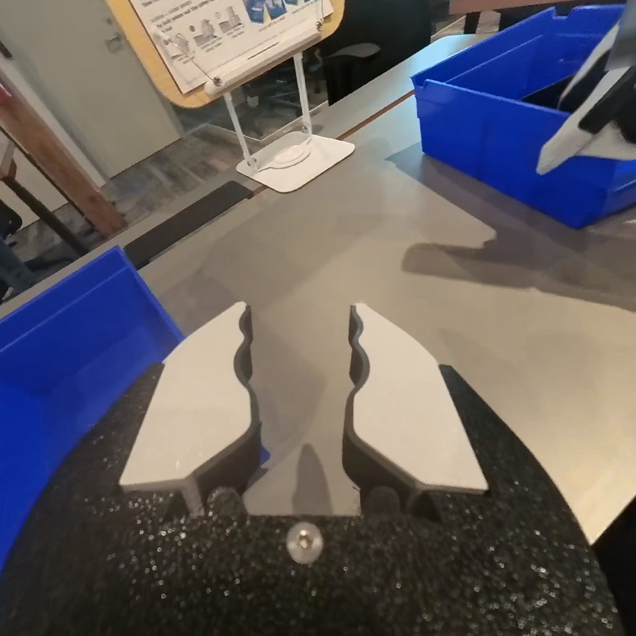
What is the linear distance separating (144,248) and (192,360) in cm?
55.5

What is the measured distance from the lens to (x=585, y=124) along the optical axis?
0.238m

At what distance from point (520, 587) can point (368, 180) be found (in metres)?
0.519

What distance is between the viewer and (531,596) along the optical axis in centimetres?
4.5

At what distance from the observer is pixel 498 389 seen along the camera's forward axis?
0.814 ft

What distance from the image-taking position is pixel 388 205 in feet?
1.440

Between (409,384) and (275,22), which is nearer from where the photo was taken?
(409,384)

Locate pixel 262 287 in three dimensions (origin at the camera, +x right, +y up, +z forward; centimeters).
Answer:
(-7.5, 3.8, 39.7)

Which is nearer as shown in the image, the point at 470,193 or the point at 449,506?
the point at 449,506

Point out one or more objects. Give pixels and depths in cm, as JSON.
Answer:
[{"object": "white stand", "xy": [295, 164], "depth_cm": 58.7}, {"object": "blue bin", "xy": [53, 339], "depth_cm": 34.5}, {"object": "grey table", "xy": [371, 259], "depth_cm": 37.9}, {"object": "black office chair", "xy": [379, 33], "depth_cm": 116.7}]

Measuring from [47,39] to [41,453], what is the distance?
12.658 feet

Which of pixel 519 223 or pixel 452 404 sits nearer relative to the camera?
pixel 452 404

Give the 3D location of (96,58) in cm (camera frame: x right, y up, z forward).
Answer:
(-202.5, 233.9, 276.1)

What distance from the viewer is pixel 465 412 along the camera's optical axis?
0.261 feet

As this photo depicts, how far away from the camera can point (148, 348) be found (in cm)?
37.2

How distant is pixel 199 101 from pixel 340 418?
0.498 metres

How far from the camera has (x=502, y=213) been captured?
372mm

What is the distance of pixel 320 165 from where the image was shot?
563 millimetres
